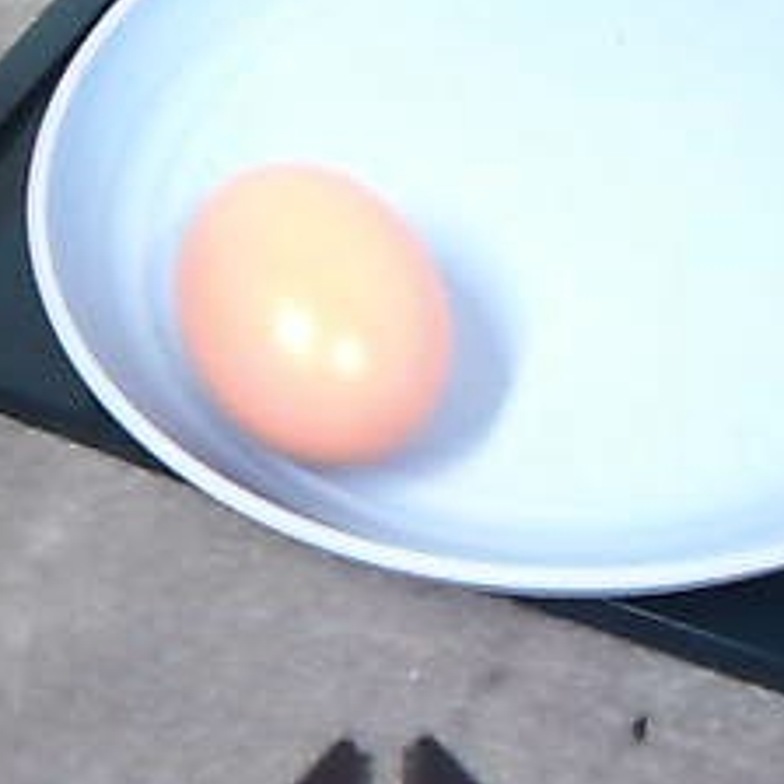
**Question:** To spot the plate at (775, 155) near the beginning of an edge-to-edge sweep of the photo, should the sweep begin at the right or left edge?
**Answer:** right

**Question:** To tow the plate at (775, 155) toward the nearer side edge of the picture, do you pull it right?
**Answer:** yes

